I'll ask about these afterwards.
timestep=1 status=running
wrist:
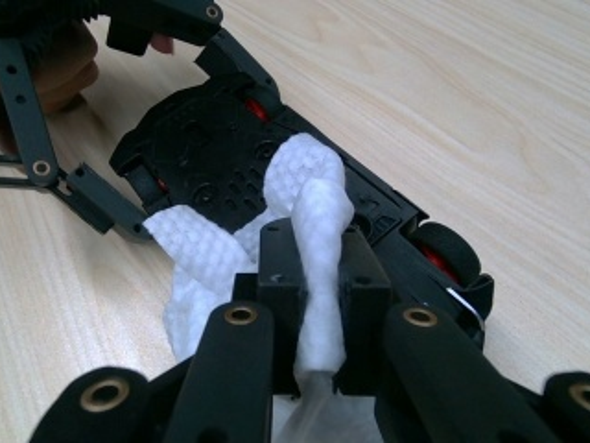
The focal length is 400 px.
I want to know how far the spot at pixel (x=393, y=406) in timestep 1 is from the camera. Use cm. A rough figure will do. 6 centimeters
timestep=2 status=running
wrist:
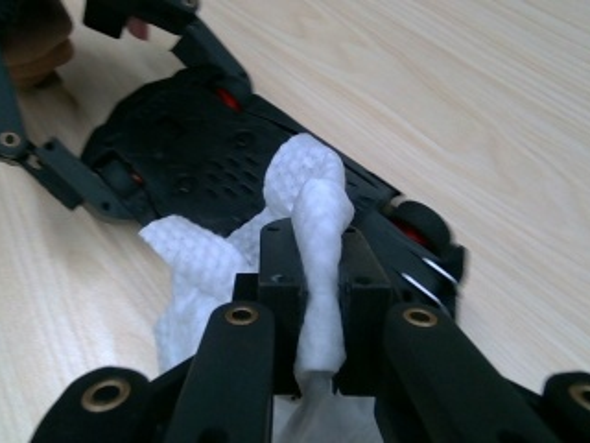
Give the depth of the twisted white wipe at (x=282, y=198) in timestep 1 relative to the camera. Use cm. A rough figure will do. 10 centimeters
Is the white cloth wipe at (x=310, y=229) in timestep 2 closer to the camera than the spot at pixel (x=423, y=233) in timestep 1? yes
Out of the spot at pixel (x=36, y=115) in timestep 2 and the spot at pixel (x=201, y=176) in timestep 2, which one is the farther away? the spot at pixel (x=36, y=115) in timestep 2
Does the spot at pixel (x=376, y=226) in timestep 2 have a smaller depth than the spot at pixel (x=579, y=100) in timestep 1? yes
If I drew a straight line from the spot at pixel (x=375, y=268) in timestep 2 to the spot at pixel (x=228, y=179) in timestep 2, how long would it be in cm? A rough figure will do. 8 centimeters
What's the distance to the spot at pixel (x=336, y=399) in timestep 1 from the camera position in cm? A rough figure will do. 8 centimeters
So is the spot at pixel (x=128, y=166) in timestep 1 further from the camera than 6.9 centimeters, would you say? yes
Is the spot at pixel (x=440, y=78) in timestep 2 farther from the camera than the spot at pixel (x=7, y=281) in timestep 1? yes
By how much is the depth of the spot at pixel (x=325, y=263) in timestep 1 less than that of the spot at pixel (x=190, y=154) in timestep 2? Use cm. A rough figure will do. 7 centimeters
